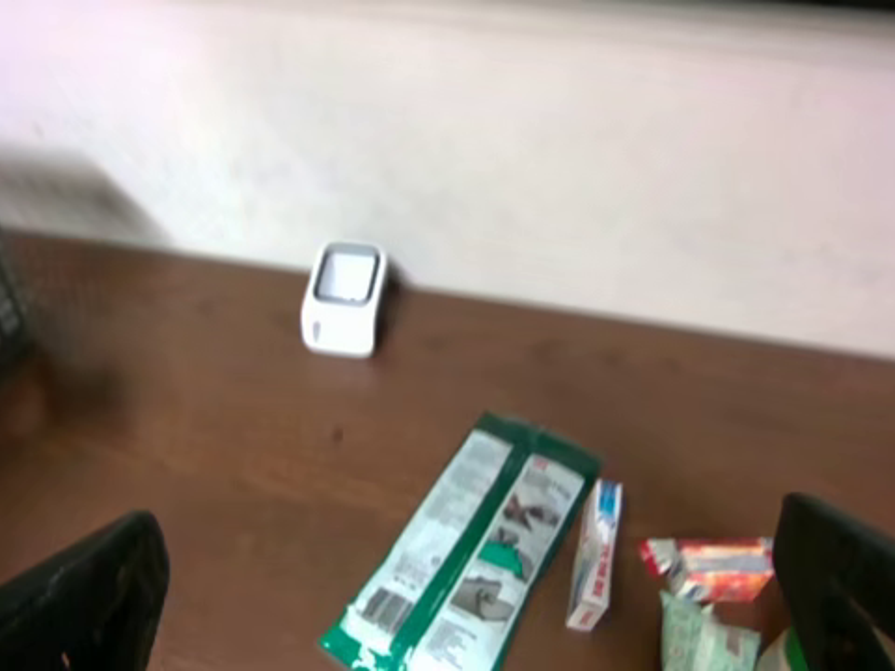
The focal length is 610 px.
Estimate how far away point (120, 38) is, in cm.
68.0
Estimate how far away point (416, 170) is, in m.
0.725
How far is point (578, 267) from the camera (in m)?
0.777
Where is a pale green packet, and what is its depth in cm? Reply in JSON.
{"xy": [431, 616], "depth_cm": 50.7}
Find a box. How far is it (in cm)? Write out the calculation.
Pixel: (601, 515)
Endpoints: (585, 631), (605, 481)
Apparent size = sqrt((605 - 585)**2 + (631 - 481)**2) = 151 px
True size ~ 13.0 cm
Distance from the camera = focal length * true size / apparent size = 610 * 13.0 / 151 = 52.5 cm
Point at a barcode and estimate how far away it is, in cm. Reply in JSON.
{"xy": [385, 612], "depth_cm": 51.0}
